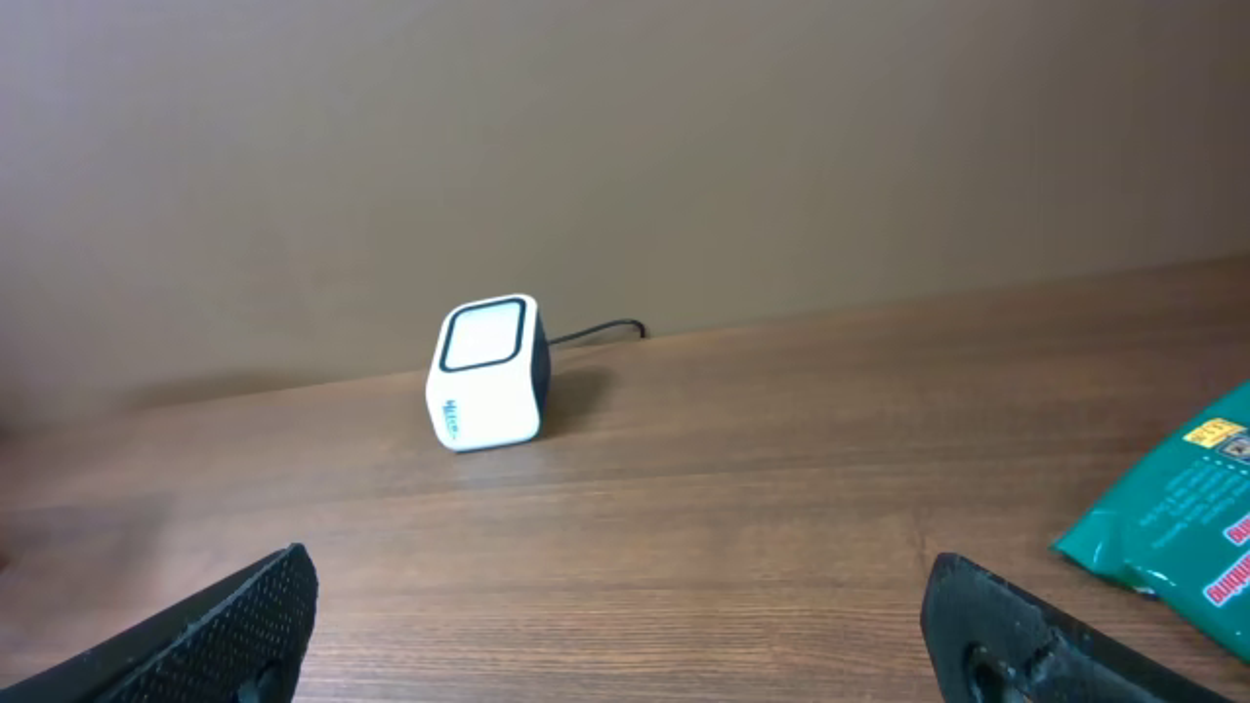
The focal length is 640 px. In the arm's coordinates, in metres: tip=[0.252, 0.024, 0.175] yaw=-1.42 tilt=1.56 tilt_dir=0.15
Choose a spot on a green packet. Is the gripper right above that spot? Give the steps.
Green packet: at (1172, 526)
Going straight down, the gripper lands: below the image
Gap right in the image: about 0.211 m
Gap up in the image: about 0.147 m
Image right, in the arm's axes = (cos(yaw), sin(yaw)) = (cos(-1.42), sin(-1.42)) = (0.150, -0.989)
Image up, in the arm's axes = (-sin(yaw), cos(yaw)) = (0.989, 0.150)
Move = gap right * image right + gap up * image up = 0.211 * (0.150, -0.989) + 0.147 * (0.989, 0.150) = (0.177, -0.187) m
Target = tip + move = (0.252, 0.024) + (0.177, -0.187) = (0.429, -0.163) m
Distance to move = sqrt(0.177^2 + (-0.187)^2) = 0.257 m
Lined up (within 0.02 m)? 0.257 >= 0.02, so no
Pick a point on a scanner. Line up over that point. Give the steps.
Scanner: at (489, 372)
Going straight down, the gripper lands: below the image
Gap right in the image: about -0.138 m
Gap up in the image: about 0.384 m
Image right, in the arm's axes = (cos(yaw), sin(yaw)) = (cos(-1.42), sin(-1.42)) = (0.150, -0.989)
Image up, in the arm's axes = (-sin(yaw), cos(yaw)) = (0.989, 0.150)
Move = gap right * image right + gap up * image up = -0.138 * (0.150, -0.989) + 0.384 * (0.989, 0.150) = (0.359, 0.194) m
Target = tip + move = (0.252, 0.024) + (0.359, 0.194) = (0.611, 0.218) m
Distance to move = sqrt(0.359^2 + 0.194^2) = 0.408 m
Lined up already (within 0.02 m)? 0.408 >= 0.02, so no
